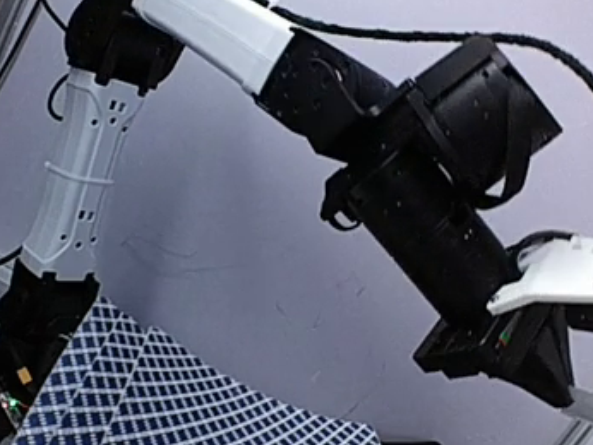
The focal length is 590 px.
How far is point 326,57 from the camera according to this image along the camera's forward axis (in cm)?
33.3

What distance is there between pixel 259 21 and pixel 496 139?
0.178 meters

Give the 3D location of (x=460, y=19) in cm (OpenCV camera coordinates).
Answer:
(20.6, -25.5, 68.5)

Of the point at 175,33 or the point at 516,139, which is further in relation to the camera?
the point at 175,33

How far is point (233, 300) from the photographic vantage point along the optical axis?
784mm

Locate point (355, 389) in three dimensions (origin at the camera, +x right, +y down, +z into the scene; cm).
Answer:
(8.6, 24.0, 81.6)

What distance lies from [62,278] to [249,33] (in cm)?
29.3

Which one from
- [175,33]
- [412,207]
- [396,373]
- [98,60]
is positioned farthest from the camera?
[396,373]

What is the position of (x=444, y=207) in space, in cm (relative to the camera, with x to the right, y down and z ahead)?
(8.1, -0.8, 31.4)

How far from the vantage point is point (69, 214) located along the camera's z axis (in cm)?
50.1

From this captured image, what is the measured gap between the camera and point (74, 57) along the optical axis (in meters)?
0.473

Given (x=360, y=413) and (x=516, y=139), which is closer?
(x=516, y=139)

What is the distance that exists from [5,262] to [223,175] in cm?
31.9

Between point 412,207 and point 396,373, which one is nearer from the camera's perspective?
point 412,207

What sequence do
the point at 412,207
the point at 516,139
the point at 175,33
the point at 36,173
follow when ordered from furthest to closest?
the point at 36,173, the point at 175,33, the point at 412,207, the point at 516,139

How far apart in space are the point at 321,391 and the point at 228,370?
0.136 metres

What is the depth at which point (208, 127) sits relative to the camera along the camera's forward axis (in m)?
0.732

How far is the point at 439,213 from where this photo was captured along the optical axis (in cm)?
31.3

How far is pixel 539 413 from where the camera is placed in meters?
0.828

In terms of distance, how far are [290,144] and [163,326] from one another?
0.307 m

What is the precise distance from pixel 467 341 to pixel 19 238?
2.185 feet

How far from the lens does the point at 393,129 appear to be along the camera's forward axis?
31.5cm

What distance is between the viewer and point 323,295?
0.782 meters
